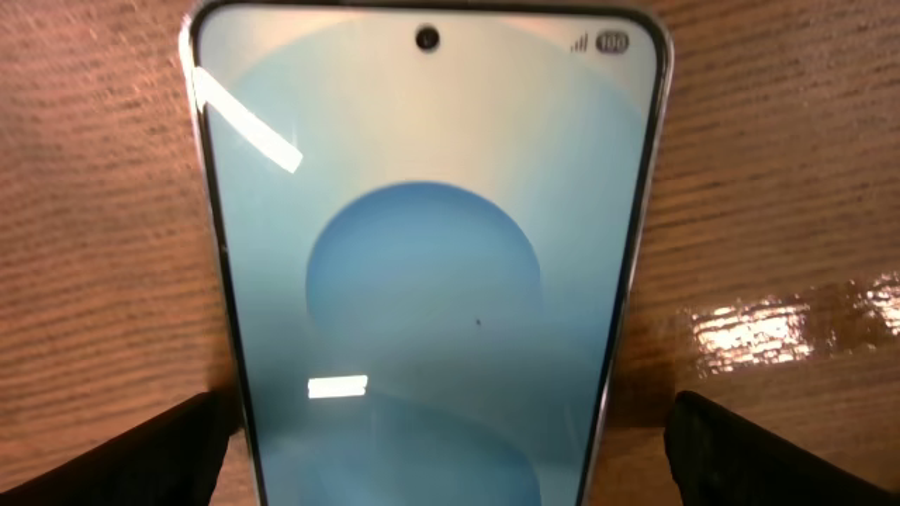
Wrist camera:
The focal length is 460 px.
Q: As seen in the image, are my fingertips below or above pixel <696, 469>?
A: above
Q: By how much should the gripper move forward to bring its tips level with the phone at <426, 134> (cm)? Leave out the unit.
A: 0.5
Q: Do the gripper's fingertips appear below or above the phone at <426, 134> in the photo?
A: below
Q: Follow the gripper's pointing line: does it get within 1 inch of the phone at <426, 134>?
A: no
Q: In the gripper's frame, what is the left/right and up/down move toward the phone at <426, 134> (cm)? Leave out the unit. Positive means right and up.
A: -0.3, 5.7
